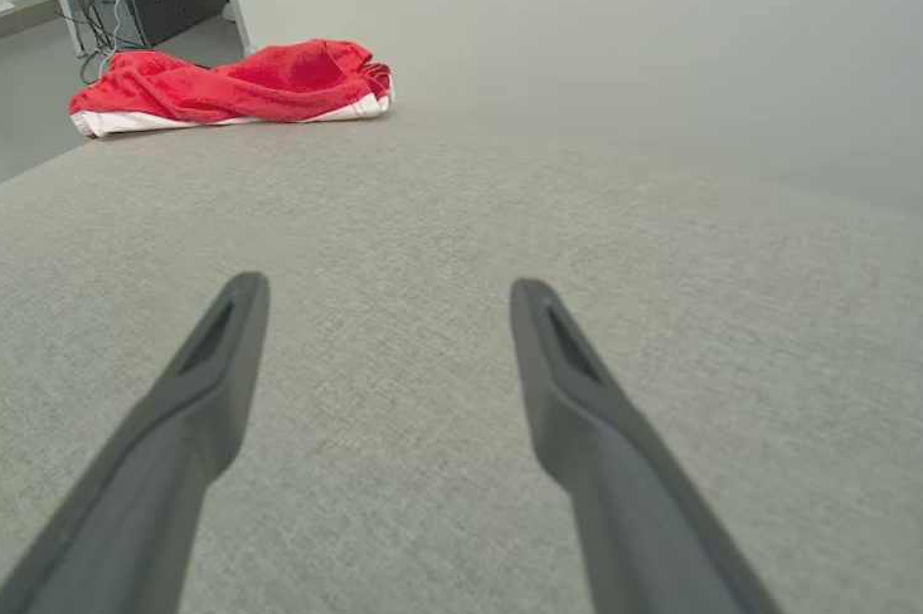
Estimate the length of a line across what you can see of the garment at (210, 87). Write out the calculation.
Physical span ≈ 27.0 cm
Edge pixels: (73, 97), (391, 74)
Apparent span = √((391 - 73)² + (97 - 74)²) = 319 px
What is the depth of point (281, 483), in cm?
19.1
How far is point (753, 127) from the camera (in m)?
0.544
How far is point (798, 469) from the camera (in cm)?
16.8
